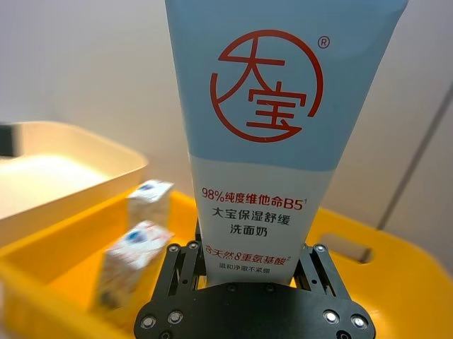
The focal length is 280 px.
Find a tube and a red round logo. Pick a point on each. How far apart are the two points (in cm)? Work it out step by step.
Tube: pixel (274, 74), depth ≈ 7.3 cm
Red round logo: pixel (274, 120), depth ≈ 8.0 cm
Offset in the image plane ≈ 1.1 cm
Depth offset = 8.0 - 7.3 = 0.7 cm
Total distance = √(offset in the image plane² + depth offset²) = √(1.1² + 0.7²) = 1.3 cm
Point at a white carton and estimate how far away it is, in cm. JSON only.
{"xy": [148, 201], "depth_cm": 32.2}
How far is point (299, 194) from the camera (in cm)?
9.7
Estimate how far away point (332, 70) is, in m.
0.07
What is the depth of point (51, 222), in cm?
32.3
